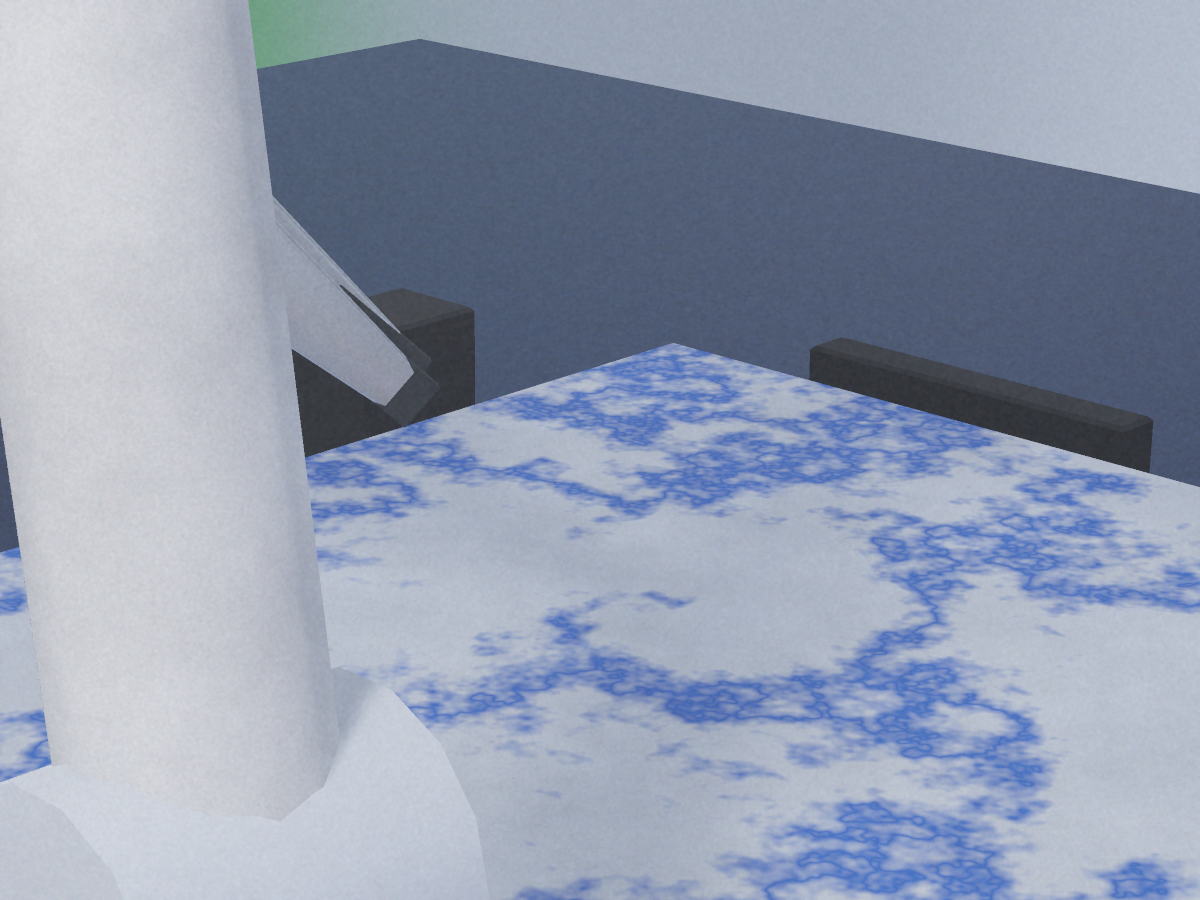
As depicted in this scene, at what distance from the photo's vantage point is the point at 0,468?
3878 mm

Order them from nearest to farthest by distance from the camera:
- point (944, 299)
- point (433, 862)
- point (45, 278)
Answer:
point (45, 278) → point (433, 862) → point (944, 299)

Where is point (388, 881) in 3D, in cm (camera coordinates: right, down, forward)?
(-4.7, 9.6, 64.5)

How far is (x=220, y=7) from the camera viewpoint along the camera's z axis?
23.79 inches

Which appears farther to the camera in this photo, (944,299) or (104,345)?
(944,299)

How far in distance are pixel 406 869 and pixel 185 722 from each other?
64mm

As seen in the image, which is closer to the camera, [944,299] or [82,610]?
[82,610]

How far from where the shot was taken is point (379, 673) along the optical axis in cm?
112.7

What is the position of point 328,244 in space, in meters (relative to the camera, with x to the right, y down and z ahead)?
(-0.467, -0.354, 4.984)

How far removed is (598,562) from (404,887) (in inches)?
23.51

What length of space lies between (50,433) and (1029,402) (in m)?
2.132

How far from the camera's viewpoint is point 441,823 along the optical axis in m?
0.657

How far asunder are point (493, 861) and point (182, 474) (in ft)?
1.295

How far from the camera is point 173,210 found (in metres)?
0.601

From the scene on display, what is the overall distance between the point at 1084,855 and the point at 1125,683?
15.2 cm

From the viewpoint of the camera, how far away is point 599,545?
126.1cm

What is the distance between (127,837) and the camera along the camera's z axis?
61.4 centimetres

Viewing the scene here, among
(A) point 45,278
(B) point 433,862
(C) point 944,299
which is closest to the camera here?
(A) point 45,278

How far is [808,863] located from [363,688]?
339 mm

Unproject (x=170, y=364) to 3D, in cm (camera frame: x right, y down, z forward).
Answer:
(-9.0, -1.8, 60.6)

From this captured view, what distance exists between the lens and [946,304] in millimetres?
4666

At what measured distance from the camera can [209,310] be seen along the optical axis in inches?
23.92
